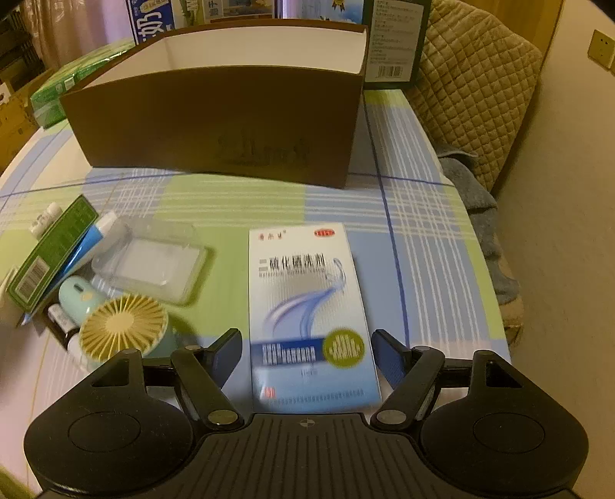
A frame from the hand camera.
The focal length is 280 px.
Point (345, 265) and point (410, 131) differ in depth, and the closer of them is point (345, 265).
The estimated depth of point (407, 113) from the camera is 36.9 cm.
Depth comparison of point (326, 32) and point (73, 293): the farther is point (326, 32).
